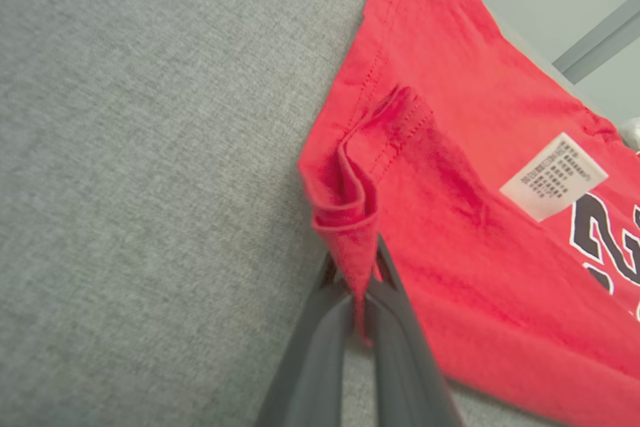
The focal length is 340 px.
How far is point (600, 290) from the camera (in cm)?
15.2
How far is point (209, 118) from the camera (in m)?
0.108
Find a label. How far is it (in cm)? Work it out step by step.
Position in the image: (553, 177)
Opposite edges: (524, 210), (586, 153)
Apparent span = sqrt((586 - 524)**2 + (210 - 153)**2) = 84 px
Real span ~ 3.2 cm
Depth = focal length * real span / apparent span = 340 * 3.2 / 84 = 13.0 cm
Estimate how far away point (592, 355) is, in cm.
14.2
